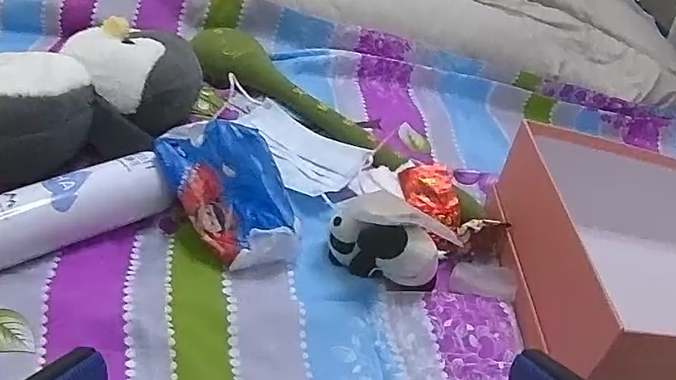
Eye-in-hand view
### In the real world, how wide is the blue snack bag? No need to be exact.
Somewhere near 9 centimeters.

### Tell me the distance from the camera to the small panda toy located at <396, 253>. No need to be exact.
Roughly 52 centimeters.

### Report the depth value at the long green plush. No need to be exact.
It's roughly 79 centimeters from the lens.

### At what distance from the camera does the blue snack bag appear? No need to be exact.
Looks like 56 centimeters.

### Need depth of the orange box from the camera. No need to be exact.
That's 65 centimeters.

